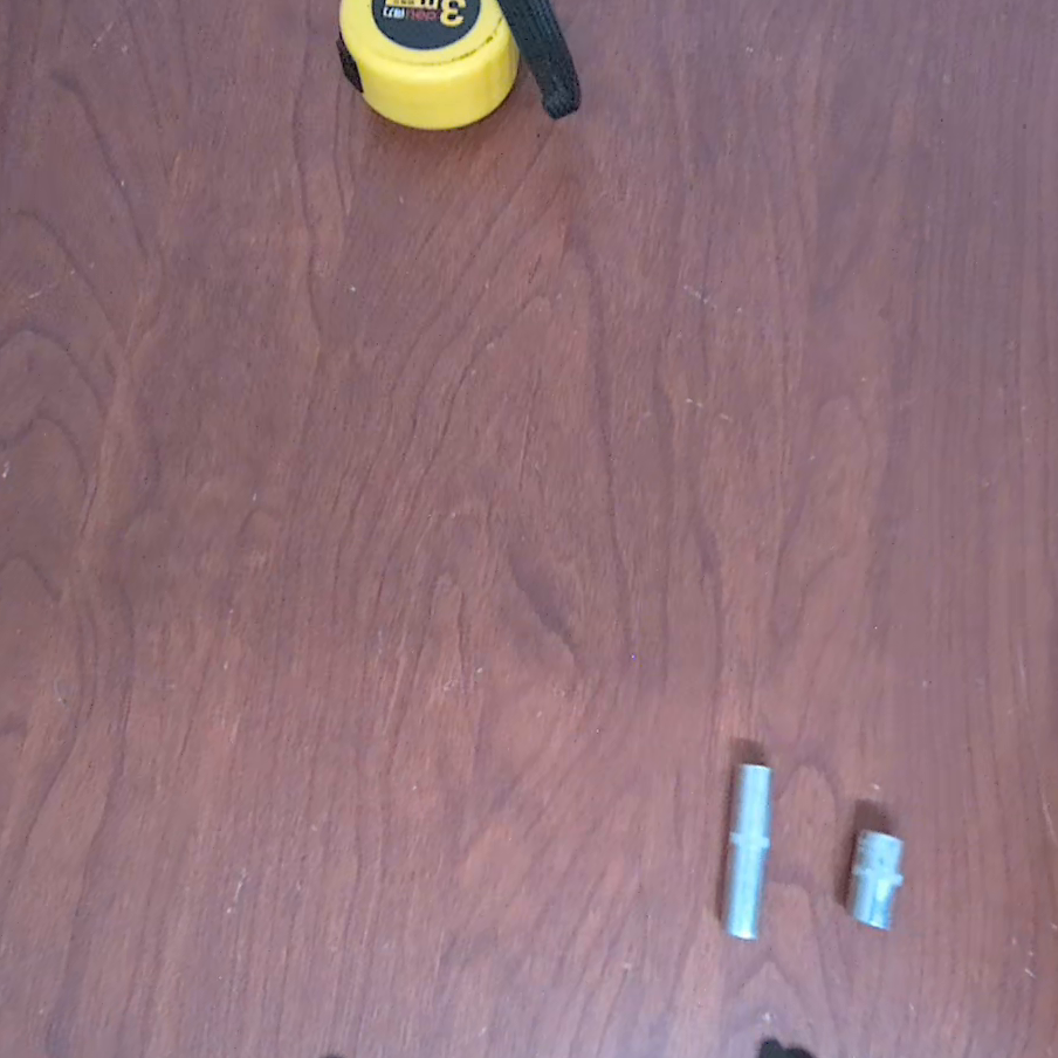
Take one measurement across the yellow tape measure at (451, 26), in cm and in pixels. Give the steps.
Physical size ~ 7.0 cm
Opposite edges: (339, 39), (552, 15)
Size in the image = sqrt((552 - 339)**2 + (39 - 15)**2) = 214 px
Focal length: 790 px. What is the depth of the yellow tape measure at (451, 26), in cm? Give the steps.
Depth = focal length * physical size / size in the image = 790 * 7.0 / 214 = 25.8 cm
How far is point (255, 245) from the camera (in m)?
0.274
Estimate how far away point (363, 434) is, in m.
0.262
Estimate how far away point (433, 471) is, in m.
0.260
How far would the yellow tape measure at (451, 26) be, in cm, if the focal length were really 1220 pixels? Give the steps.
Depth = focal length * physical size / size in the image = 1220 * 7.0 / 214 = 39.9 cm
